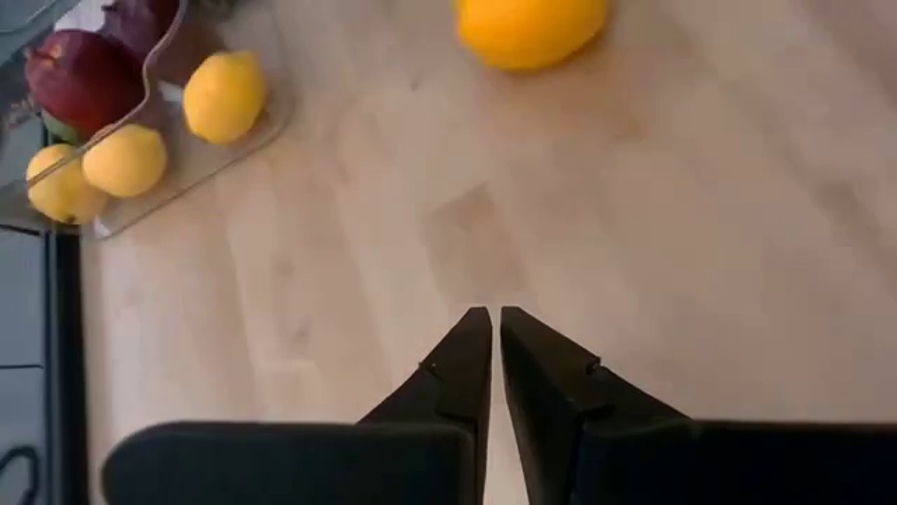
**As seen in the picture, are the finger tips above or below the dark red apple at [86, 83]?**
Below

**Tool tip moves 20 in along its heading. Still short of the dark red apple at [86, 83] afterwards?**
Nope

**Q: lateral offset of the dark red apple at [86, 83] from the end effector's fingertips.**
Left by 28.0 cm

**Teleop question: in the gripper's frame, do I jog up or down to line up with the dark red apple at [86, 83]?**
Up

